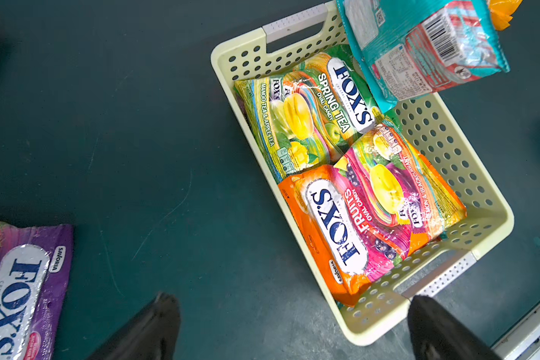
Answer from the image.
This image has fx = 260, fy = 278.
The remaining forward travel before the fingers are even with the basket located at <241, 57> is 23 centimetres.
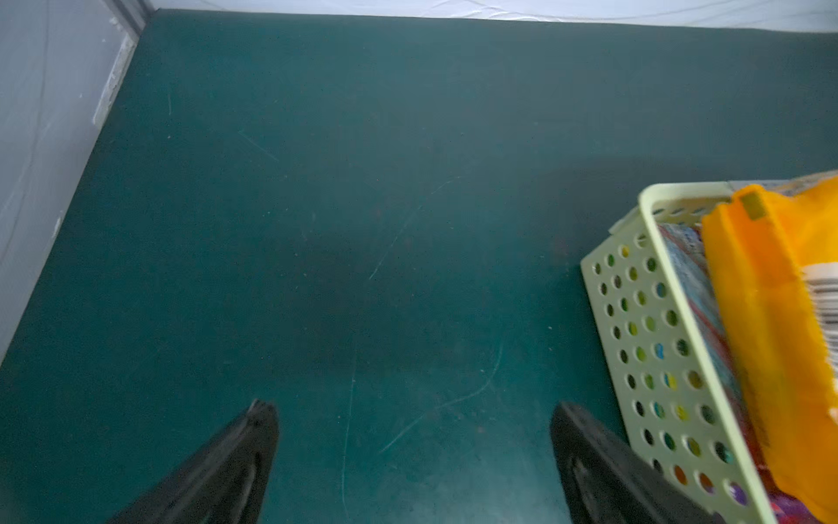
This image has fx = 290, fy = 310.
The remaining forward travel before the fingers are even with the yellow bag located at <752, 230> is 7 centimetres.
